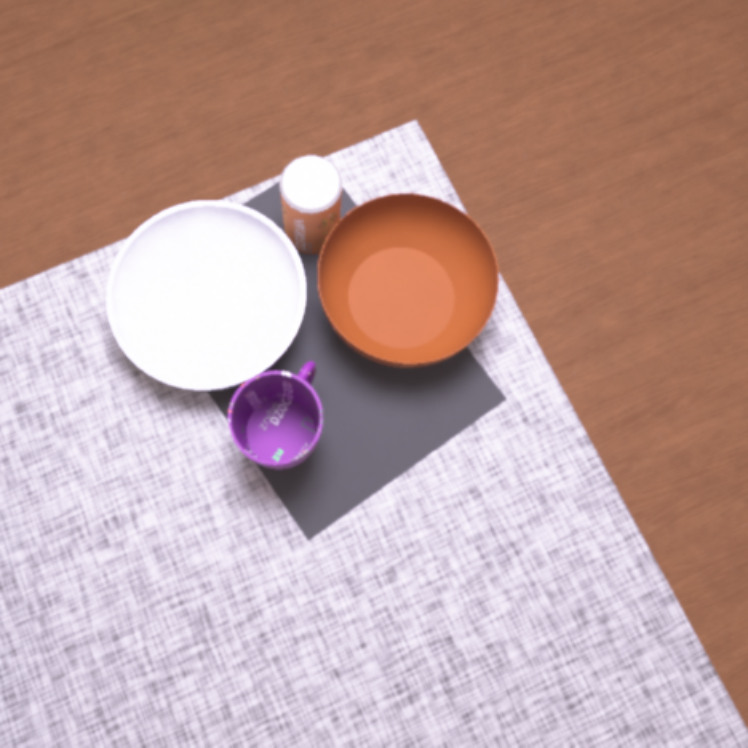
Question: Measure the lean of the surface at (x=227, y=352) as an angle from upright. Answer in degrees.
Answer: ~68 degrees

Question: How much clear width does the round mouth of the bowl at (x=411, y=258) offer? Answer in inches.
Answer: ~7.7 inches

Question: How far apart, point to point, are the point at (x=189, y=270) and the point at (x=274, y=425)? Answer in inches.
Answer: ~8.4 inches

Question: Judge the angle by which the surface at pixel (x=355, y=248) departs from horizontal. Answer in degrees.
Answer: ~47 degrees

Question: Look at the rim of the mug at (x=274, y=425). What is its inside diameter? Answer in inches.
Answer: ~3.5 inches

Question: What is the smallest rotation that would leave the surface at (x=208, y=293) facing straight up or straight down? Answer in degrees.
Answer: ~0 degrees

